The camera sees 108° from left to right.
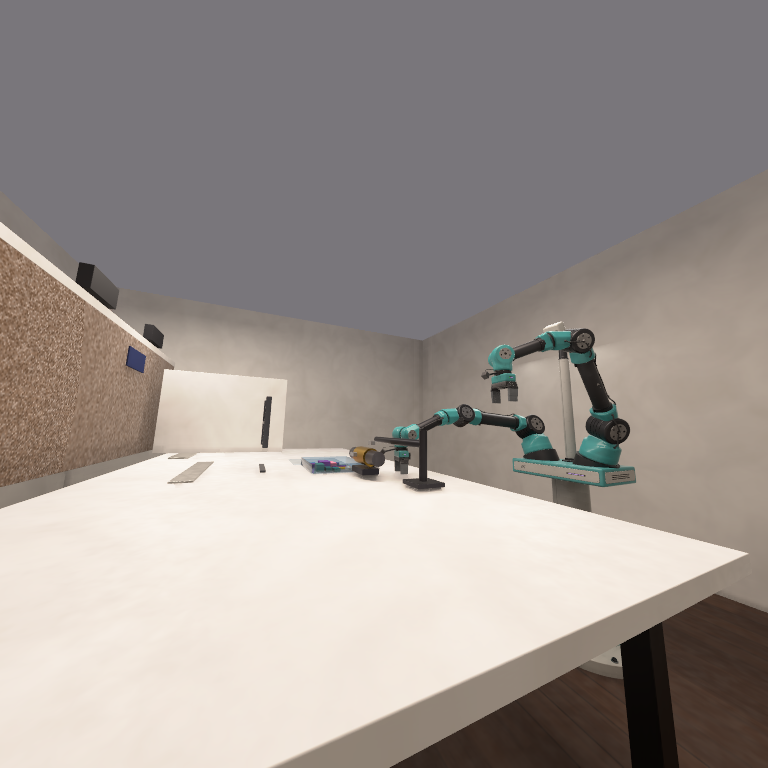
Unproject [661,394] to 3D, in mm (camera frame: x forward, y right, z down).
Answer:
(2077, 2056, 78)

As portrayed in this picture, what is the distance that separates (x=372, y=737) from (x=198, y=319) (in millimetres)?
4406

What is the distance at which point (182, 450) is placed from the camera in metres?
2.363

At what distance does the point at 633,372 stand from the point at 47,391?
3.611 m

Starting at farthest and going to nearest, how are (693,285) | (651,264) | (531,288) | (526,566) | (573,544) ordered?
(531,288) > (651,264) > (693,285) > (573,544) > (526,566)

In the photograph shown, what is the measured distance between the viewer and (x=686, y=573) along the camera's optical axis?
0.503 meters

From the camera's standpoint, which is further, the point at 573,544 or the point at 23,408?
the point at 23,408

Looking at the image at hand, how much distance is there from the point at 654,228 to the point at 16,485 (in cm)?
563.7

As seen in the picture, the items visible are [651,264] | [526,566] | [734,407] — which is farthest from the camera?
[651,264]

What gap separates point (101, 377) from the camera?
5.357 feet

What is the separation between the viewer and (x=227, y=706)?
24.8 centimetres

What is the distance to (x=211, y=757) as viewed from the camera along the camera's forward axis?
21.0 cm

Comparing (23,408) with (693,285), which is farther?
(693,285)

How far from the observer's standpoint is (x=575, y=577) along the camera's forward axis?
481 millimetres

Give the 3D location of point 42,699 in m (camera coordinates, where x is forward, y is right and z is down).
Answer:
(0.251, -0.305, 0.282)

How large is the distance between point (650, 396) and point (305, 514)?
2634 millimetres

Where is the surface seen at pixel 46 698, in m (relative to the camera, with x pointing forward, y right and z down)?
(0.252, -0.303, 0.282)

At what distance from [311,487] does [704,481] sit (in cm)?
251.5

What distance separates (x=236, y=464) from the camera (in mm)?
1756

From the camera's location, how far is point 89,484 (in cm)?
111.1

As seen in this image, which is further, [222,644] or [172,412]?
[172,412]

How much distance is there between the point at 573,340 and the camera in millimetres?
1225

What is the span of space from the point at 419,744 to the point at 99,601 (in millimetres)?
449
